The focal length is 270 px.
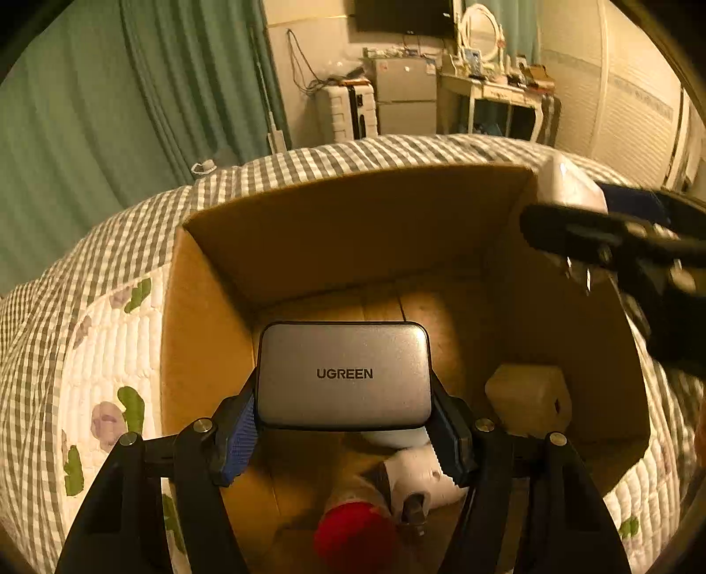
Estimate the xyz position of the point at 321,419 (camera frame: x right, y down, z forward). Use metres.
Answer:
(-0.008, 0.042, 0.091)

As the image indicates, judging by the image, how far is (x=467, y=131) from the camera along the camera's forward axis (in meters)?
1.445

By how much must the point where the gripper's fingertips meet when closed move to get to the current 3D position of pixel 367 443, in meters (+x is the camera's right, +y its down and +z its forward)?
(0.017, 0.059, 0.034)

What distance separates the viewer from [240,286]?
18.0 cm

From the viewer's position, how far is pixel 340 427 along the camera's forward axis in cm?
9.2

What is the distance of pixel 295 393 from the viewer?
0.307 ft

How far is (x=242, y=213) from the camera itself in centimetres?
12.8

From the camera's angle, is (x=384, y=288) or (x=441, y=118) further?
(x=441, y=118)

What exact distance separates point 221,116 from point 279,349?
81.71 inches

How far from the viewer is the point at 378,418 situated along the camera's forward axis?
0.091m

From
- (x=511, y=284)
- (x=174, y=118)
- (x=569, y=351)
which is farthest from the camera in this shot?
(x=174, y=118)

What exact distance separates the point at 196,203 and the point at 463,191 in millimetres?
325

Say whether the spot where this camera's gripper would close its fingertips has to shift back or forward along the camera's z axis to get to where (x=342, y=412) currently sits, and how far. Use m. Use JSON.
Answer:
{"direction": "back", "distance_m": 0.038}

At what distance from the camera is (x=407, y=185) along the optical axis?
0.449 feet

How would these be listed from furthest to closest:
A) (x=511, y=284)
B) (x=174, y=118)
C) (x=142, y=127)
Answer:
(x=174, y=118)
(x=142, y=127)
(x=511, y=284)

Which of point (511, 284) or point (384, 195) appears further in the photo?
point (511, 284)

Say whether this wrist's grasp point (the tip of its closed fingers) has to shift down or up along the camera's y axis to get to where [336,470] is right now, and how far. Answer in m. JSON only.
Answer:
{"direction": "down", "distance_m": 0.077}

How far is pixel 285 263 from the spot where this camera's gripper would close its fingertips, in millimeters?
82

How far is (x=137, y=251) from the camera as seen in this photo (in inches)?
10.53

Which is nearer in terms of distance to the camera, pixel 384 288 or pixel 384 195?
pixel 384 195

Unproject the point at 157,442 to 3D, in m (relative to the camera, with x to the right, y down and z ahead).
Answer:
(-0.063, 0.047, 0.067)

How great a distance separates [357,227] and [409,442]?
0.445 ft

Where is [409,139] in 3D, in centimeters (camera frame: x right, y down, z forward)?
(10.4, -25.4, 35.9)

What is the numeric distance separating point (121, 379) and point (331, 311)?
0.669 ft

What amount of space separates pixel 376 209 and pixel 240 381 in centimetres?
13.6

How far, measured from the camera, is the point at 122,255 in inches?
10.43

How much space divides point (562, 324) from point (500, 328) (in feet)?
0.212
